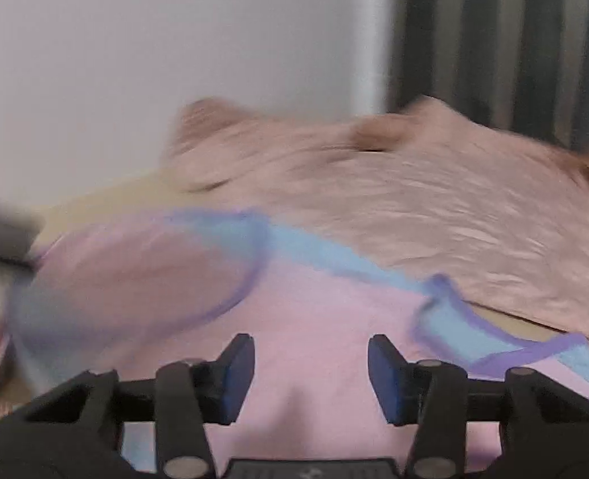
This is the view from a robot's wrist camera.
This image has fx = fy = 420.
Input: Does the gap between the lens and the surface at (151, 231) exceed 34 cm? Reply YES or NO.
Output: YES
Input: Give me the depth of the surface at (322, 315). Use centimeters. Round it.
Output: 31
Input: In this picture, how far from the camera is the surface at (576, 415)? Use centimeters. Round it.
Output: 7
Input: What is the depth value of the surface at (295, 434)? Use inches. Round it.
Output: 8
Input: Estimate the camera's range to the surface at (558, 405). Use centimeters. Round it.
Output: 7
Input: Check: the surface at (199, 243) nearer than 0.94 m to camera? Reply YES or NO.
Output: YES
